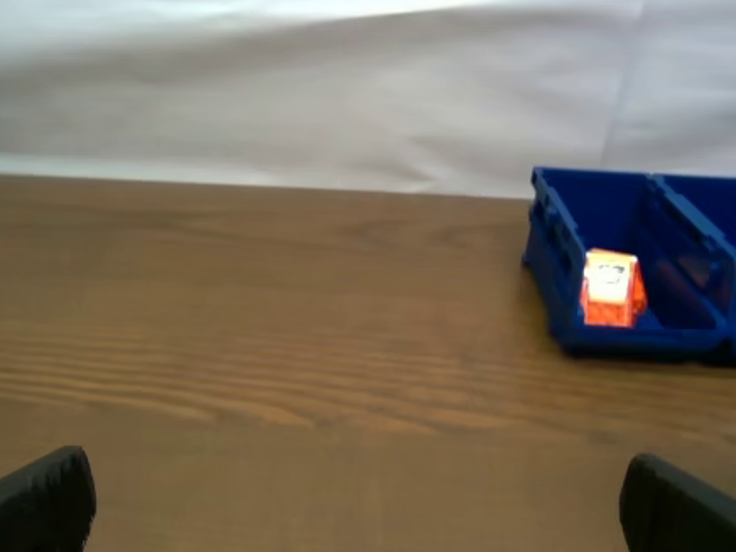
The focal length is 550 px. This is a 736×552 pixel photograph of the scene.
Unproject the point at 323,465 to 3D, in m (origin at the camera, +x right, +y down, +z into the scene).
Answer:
(-0.025, 0.104, 0.299)

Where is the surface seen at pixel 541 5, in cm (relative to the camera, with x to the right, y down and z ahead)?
(15.8, -24.7, 50.8)

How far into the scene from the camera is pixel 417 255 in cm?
50.0

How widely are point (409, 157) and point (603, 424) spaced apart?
0.354 meters

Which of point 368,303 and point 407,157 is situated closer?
point 368,303

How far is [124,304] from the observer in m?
0.421

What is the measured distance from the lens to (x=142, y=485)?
0.924ft

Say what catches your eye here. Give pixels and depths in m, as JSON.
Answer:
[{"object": "tray", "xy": [696, 299], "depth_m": 0.375}]

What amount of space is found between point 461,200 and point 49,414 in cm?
44.8

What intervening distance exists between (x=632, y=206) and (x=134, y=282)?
1.396 feet

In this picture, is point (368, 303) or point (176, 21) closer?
point (368, 303)

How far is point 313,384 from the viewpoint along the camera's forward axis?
35.3 centimetres

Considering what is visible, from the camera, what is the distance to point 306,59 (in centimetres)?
55.0

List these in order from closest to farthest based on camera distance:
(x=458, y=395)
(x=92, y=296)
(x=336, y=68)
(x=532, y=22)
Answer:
1. (x=458, y=395)
2. (x=92, y=296)
3. (x=532, y=22)
4. (x=336, y=68)

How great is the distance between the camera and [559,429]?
328mm

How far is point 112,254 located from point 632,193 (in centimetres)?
45.7

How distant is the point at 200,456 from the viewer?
300 mm

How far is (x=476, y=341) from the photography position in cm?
39.7
